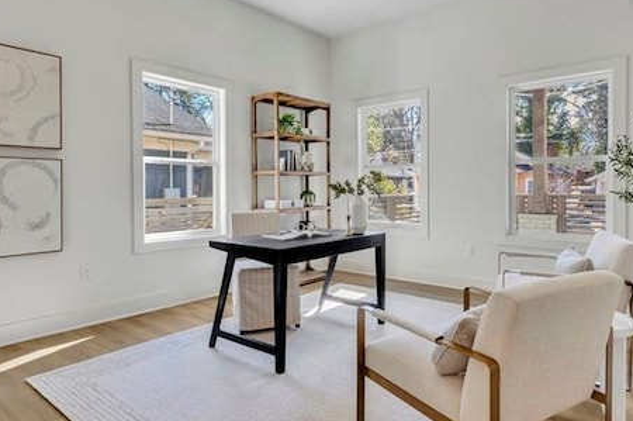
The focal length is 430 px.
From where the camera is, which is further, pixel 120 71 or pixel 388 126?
pixel 388 126

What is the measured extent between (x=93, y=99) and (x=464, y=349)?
345 centimetres

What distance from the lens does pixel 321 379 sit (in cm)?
251

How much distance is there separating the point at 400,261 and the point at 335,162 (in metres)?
1.55

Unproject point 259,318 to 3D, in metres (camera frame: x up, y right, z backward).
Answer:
(-0.79, -0.42, -3.24)

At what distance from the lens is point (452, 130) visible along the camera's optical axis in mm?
4612

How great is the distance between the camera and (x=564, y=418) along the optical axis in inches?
83.5

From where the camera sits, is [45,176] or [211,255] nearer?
[45,176]

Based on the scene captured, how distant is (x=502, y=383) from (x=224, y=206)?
145 inches

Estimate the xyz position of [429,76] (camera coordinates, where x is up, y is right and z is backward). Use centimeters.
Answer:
(150, 127, -476)

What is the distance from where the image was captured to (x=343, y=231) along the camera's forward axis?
3.60m

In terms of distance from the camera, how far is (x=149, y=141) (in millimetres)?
4062

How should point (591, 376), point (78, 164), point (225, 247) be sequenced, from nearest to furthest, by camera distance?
1. point (591, 376)
2. point (225, 247)
3. point (78, 164)

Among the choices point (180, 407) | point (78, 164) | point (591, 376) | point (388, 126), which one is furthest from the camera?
point (388, 126)

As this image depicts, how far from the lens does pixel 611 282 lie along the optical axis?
4.62 ft

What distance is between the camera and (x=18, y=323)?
321 centimetres

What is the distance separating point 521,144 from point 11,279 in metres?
4.52

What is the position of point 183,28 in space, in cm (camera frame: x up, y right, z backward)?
(176, -128, -415)

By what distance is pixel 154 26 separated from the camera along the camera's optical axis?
3922mm

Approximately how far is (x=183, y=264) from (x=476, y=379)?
3.40 meters

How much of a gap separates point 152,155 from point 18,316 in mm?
1665

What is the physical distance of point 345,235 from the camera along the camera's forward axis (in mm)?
3275

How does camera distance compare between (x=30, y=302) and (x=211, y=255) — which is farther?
(x=211, y=255)
